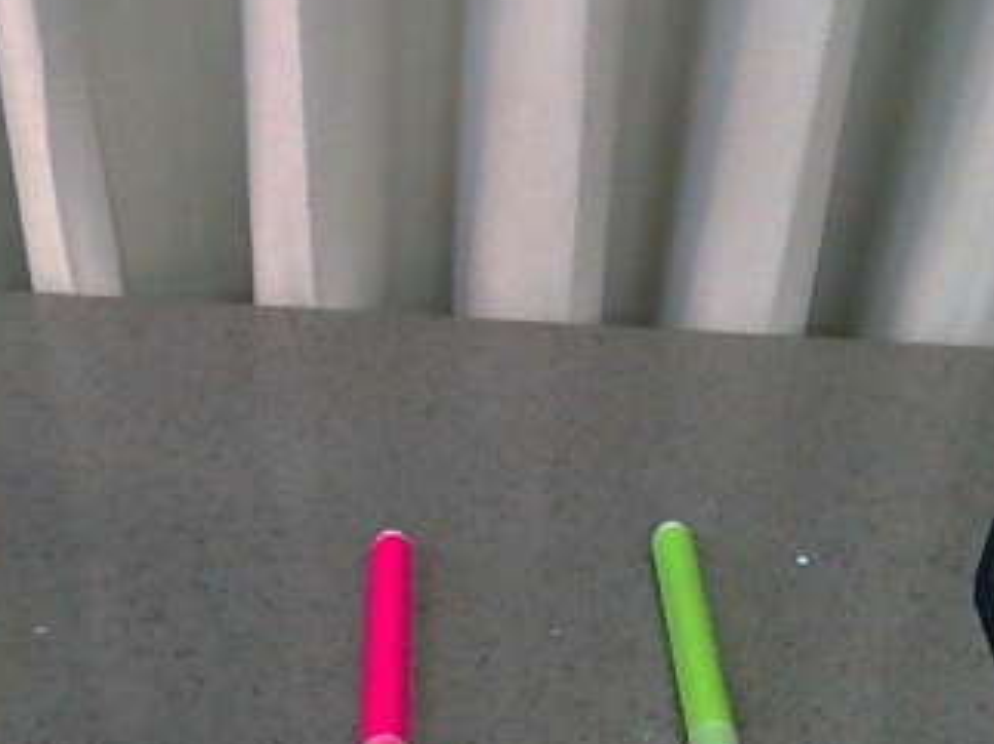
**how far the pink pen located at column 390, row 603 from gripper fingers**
0.36 m

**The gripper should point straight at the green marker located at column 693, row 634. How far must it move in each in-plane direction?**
right: 0.11 m, then down: 0.26 m

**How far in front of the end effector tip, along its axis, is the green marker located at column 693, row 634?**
0.24 m

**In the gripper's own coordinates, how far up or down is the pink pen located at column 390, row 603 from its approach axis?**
down: 0.26 m

